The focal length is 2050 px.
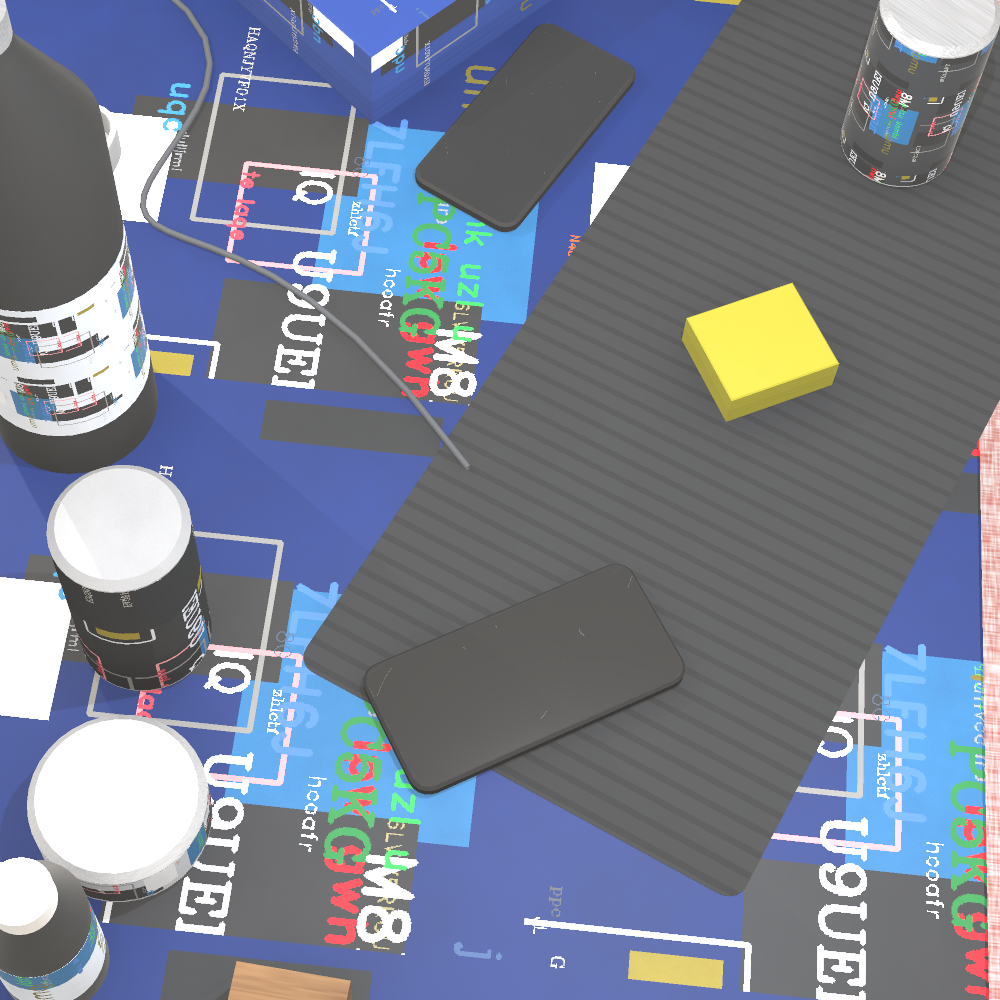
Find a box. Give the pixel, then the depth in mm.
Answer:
[759, 351], 1116 mm

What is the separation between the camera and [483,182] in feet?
3.878

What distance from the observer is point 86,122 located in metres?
0.898

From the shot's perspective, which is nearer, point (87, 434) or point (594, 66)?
point (87, 434)

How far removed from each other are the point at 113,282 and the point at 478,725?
281 millimetres

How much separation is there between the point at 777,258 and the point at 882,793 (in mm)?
324

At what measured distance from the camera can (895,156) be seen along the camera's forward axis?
1.174 metres

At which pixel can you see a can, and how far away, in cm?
[916,87], 112.1 cm

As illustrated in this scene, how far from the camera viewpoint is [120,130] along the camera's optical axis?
1.200 metres

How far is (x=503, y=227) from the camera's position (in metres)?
1.170

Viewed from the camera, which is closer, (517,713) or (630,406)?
(517,713)

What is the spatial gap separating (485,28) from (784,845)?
0.523 m

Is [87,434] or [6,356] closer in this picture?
[6,356]

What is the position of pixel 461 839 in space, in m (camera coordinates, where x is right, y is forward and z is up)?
(-0.019, 1.003, -0.166)

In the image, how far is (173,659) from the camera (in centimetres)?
100.8

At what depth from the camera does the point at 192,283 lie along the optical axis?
1151 mm

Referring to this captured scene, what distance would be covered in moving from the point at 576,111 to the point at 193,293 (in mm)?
252

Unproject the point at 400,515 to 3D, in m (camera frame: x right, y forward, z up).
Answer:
(-0.053, 1.086, -0.008)

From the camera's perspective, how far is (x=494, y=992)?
96.7 centimetres
